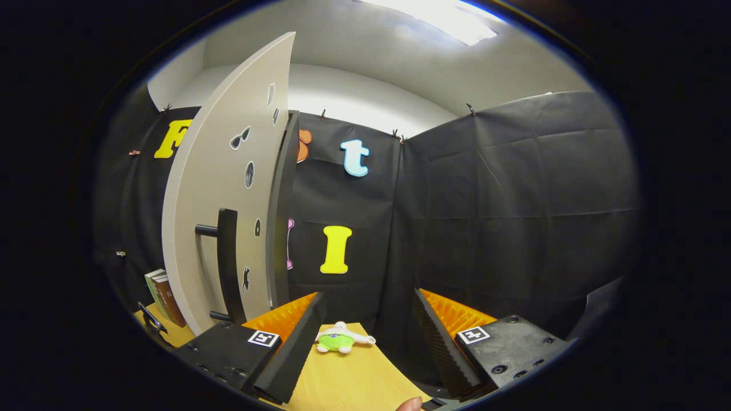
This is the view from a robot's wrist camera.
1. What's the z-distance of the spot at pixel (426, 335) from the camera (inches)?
3.6
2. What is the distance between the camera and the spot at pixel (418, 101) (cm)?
171.3
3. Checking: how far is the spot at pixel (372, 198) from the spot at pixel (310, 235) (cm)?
47.7
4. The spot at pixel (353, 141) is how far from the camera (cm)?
114.1
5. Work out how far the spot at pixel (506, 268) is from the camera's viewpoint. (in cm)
53.5
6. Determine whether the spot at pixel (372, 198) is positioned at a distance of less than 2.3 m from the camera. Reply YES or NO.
YES
